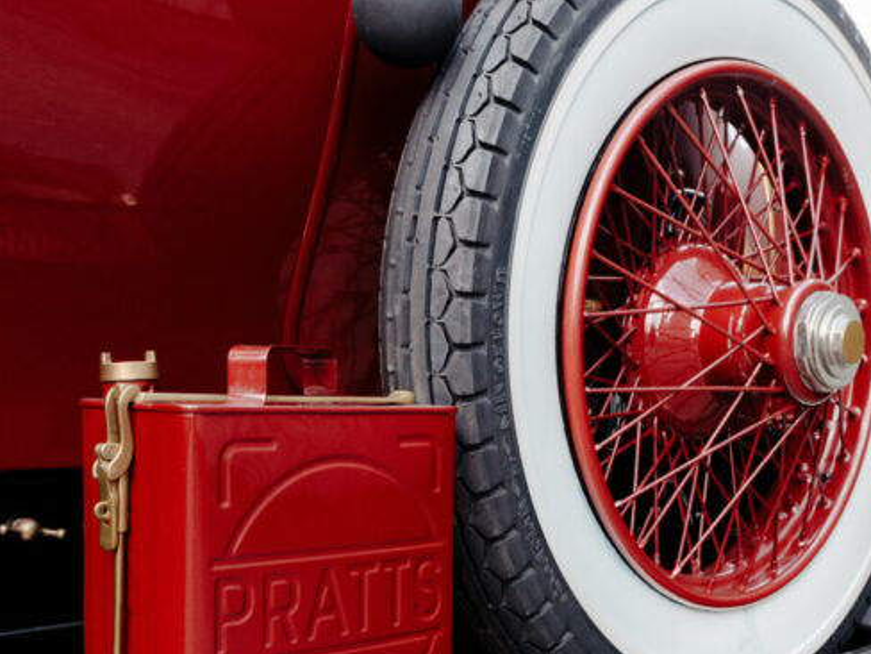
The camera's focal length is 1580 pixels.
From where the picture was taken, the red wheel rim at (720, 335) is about 1.46 meters away.
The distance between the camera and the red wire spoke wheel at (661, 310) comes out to 1.47 meters.
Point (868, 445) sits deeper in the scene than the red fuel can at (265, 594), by 0.53 meters.
